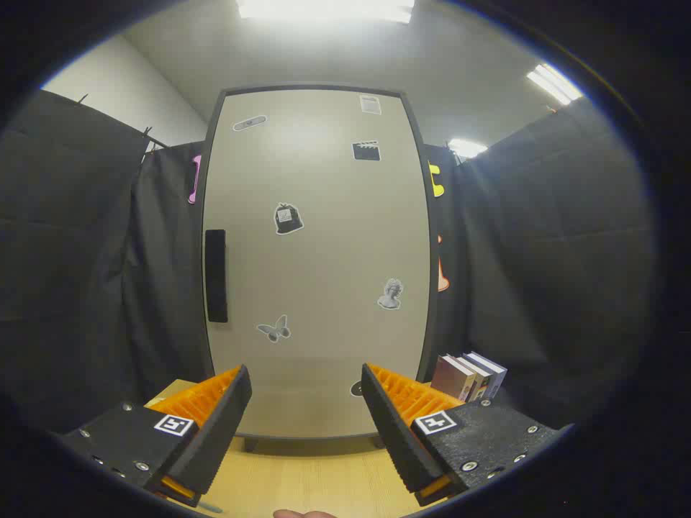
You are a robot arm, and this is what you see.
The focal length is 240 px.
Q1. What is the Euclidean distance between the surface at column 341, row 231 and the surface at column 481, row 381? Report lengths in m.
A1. 0.446 m

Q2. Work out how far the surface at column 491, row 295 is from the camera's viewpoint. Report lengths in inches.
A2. 37.3 in

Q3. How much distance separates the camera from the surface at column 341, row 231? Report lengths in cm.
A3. 33.1 cm

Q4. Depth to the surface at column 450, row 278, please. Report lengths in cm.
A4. 105.8 cm

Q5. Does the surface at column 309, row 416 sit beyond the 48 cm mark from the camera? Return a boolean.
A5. false

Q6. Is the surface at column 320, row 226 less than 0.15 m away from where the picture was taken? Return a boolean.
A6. false

